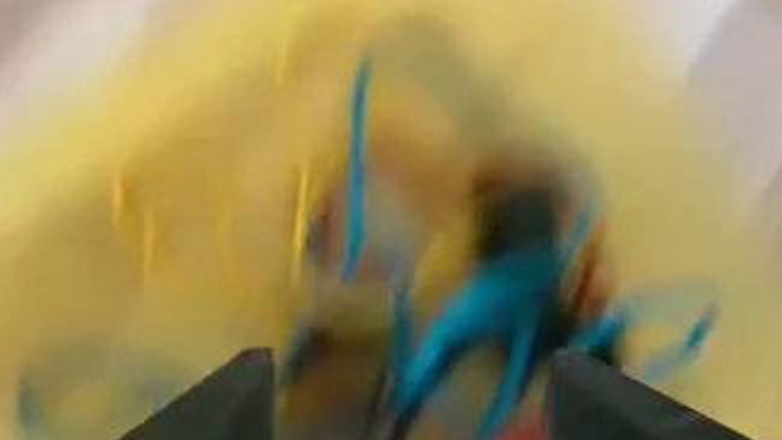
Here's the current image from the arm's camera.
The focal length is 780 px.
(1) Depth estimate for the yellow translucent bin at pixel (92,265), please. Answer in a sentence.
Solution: It's roughly 0.215 meters from the lens.
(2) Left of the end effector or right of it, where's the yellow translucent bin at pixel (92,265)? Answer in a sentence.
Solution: That's left.
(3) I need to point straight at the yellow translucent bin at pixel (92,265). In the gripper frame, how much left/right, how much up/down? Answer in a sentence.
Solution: Move the gripper 0.080 meters to the left and 0.022 meters down.
